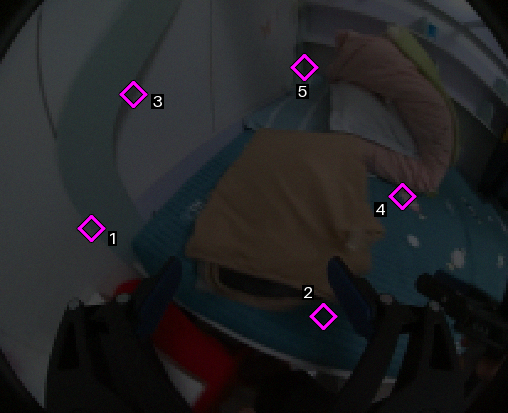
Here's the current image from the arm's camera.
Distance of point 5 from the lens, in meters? 0.940
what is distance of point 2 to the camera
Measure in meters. 0.285
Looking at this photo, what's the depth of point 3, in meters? 0.268
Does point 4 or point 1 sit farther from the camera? point 4
